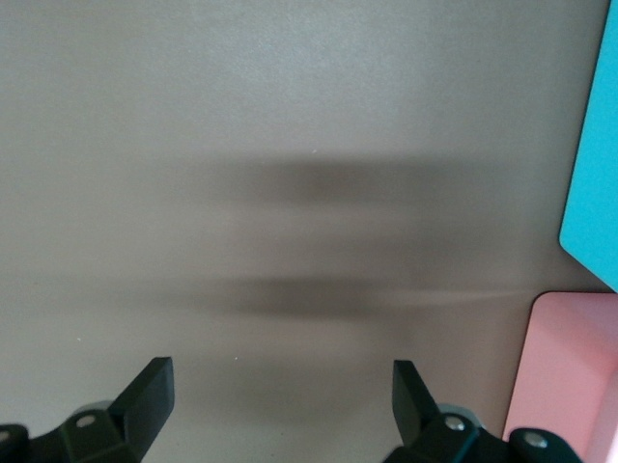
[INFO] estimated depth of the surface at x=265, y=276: 27.2cm
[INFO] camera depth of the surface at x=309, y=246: 26.4cm
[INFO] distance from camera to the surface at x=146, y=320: 28.8cm
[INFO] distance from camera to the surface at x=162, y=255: 27.0cm
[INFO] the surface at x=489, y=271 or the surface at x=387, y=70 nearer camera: The surface at x=387, y=70
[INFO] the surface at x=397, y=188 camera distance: 24.9cm
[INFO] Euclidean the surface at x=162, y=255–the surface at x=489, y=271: 23.4cm
